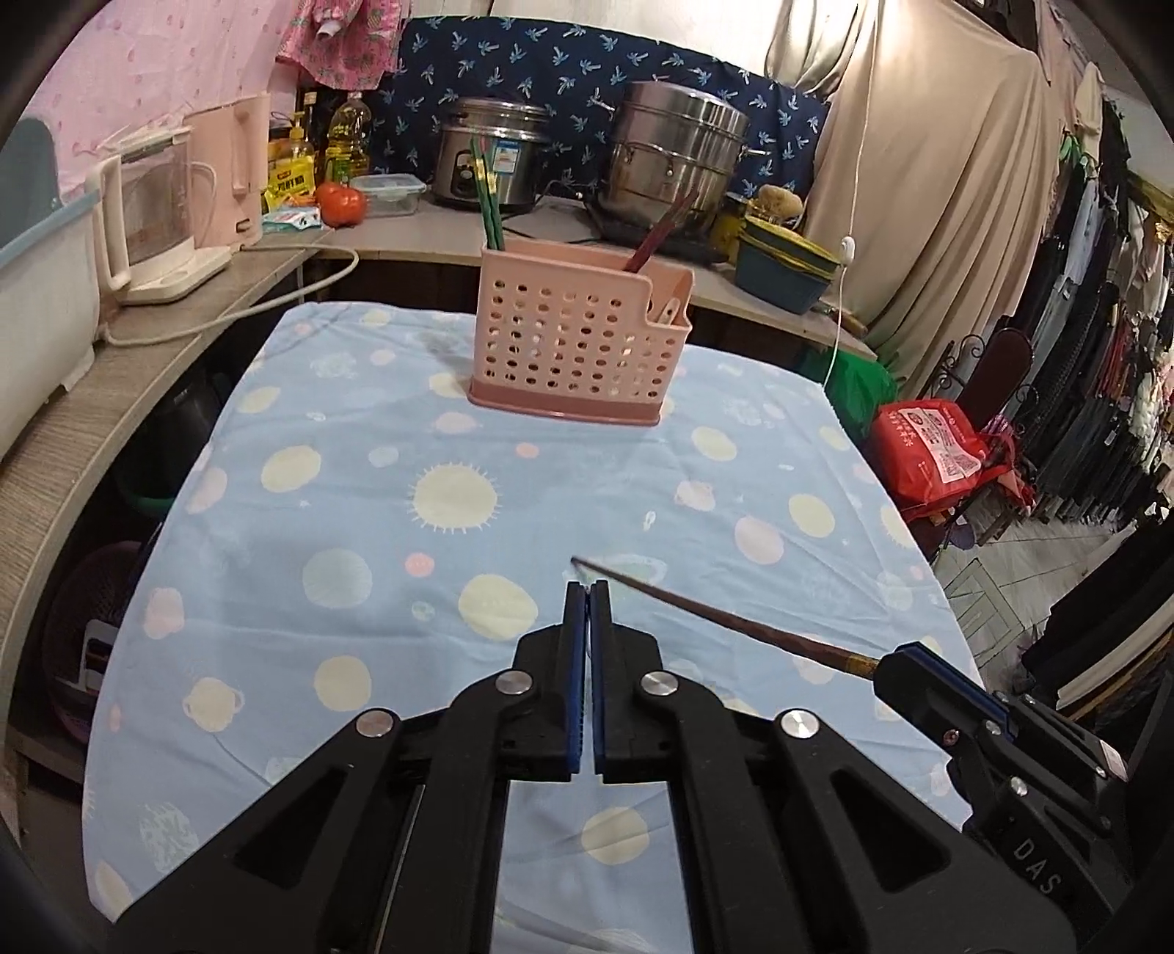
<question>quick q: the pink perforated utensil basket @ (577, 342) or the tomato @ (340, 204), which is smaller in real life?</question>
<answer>The tomato.</answer>
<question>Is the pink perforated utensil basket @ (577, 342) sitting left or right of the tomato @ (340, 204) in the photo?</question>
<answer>Right.</answer>
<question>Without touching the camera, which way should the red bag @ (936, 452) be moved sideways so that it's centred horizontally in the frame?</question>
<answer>Left.</answer>
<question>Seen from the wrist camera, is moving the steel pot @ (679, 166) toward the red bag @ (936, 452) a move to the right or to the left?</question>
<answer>Right.</answer>
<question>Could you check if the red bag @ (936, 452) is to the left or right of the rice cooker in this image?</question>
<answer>Right.</answer>
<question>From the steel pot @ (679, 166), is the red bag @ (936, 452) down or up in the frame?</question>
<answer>Down.</answer>
